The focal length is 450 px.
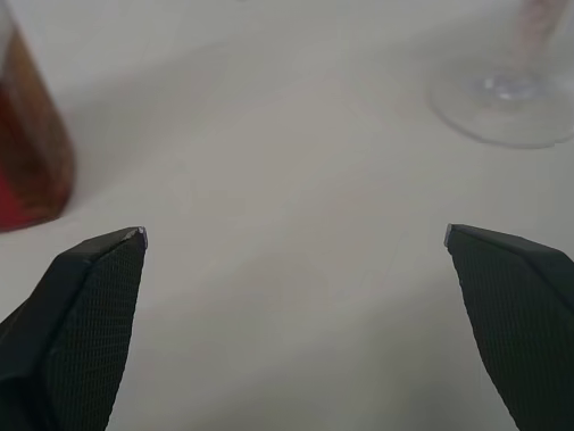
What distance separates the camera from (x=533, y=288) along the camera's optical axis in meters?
0.07

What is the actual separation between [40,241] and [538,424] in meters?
0.17

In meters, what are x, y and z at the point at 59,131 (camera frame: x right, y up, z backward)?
(-0.100, 0.037, -0.191)

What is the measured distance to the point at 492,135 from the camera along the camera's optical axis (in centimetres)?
21.0

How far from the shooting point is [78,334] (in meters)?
0.07

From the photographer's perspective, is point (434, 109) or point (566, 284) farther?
point (434, 109)

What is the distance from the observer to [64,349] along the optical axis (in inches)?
2.41

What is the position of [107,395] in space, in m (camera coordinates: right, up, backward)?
(-0.031, -0.031, -0.076)

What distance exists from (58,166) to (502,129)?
199mm

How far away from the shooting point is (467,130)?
0.700 feet

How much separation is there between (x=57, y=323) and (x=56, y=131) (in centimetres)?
15.2

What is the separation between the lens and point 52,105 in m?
0.19

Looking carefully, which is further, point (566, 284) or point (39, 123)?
point (39, 123)

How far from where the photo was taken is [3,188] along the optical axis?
162 millimetres

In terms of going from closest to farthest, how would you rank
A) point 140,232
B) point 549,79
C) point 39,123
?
point 140,232 < point 39,123 < point 549,79

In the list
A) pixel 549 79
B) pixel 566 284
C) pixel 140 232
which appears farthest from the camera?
pixel 549 79

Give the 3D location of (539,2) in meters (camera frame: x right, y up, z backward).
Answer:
(0.111, 0.094, -0.198)

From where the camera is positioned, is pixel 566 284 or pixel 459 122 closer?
pixel 566 284

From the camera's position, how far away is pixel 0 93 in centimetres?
14.4

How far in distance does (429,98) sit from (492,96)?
32 mm

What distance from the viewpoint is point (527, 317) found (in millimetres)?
76
